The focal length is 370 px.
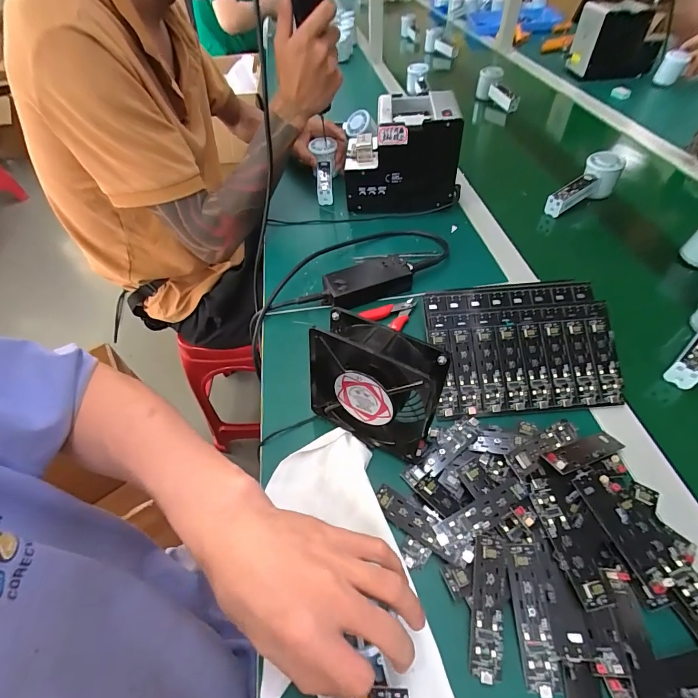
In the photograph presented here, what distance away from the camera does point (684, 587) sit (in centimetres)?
28.3

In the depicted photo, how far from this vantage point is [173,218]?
0.563 metres

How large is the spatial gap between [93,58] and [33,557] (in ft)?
1.684

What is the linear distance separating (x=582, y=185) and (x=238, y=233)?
23.07 inches

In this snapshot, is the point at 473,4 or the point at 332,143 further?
the point at 473,4

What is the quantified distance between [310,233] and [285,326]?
0.796ft

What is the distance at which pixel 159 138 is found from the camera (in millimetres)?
509

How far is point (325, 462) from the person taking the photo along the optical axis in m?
0.365

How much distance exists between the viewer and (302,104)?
1.862 feet

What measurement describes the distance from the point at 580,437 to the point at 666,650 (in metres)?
0.161

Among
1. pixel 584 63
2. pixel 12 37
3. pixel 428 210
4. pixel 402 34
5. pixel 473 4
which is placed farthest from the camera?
pixel 473 4

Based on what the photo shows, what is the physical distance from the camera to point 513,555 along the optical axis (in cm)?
29.4

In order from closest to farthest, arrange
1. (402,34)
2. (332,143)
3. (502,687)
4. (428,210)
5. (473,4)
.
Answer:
1. (502,687)
2. (428,210)
3. (332,143)
4. (402,34)
5. (473,4)

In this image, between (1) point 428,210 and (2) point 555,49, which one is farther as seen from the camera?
(2) point 555,49

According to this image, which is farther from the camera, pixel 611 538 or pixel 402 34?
pixel 402 34

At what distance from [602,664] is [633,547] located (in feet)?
0.285

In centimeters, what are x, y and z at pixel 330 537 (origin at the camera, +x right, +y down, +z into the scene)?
(-1.3, 12.5, 24.9)

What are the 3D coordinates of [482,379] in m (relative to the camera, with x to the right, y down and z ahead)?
(0.143, 0.033, 0.402)

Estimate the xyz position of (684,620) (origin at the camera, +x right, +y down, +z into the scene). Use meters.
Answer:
(0.246, 0.199, 0.275)

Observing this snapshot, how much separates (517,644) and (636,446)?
220 mm

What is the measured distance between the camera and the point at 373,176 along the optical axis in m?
0.614

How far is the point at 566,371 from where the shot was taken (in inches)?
15.86

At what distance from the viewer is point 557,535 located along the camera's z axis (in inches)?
11.64
